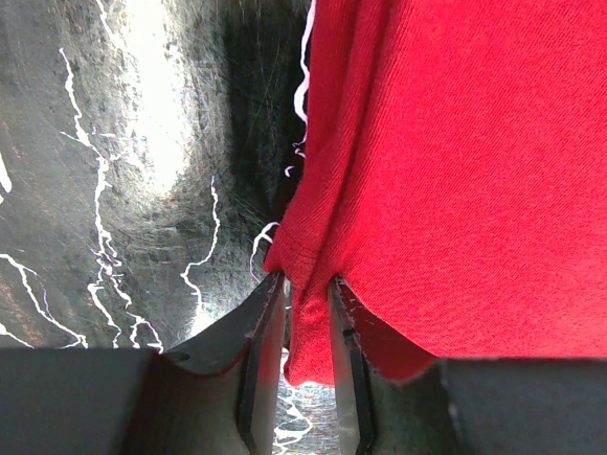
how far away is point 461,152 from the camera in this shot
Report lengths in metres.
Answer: about 0.116 m
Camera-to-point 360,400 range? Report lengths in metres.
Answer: about 0.063 m
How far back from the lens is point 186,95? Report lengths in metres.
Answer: about 0.110 m
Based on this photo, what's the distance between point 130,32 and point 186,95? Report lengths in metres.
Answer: about 0.019 m
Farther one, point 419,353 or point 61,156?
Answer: point 61,156
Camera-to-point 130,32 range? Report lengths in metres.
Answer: about 0.100 m
